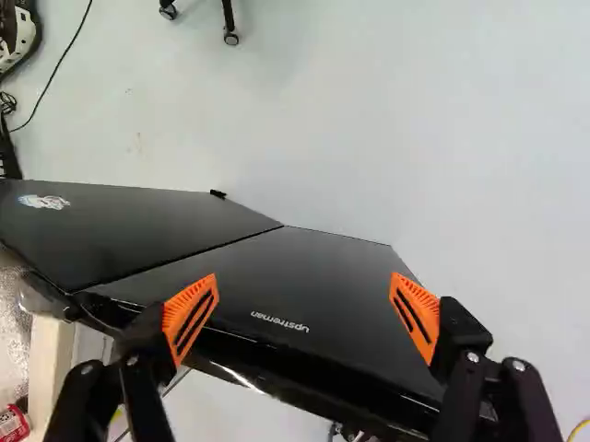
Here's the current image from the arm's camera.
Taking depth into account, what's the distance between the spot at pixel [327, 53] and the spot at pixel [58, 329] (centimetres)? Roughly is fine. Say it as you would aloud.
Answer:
One hundred thirteen centimetres
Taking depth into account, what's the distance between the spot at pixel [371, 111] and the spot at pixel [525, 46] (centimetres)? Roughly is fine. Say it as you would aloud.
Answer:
Fifty-six centimetres
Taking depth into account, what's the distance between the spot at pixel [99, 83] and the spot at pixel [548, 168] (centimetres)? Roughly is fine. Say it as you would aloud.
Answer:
Two hundred fourteen centimetres
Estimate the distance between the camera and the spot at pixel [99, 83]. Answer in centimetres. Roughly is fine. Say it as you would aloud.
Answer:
One hundred eighteen centimetres
